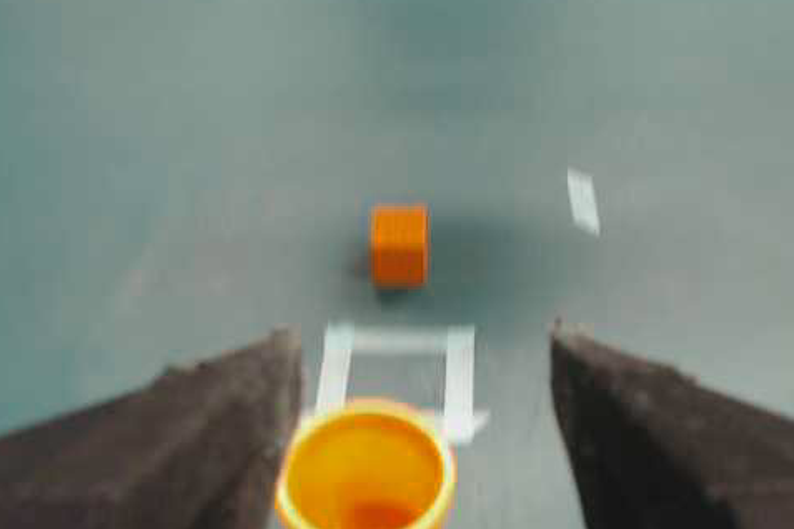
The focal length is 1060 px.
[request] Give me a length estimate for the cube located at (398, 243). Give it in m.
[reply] 0.041 m
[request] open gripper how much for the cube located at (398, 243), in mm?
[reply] 27 mm
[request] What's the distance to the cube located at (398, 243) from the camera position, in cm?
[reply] 48.6 cm
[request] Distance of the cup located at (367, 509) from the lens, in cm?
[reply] 38.6 cm
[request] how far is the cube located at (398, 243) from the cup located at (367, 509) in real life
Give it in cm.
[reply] 14.5 cm
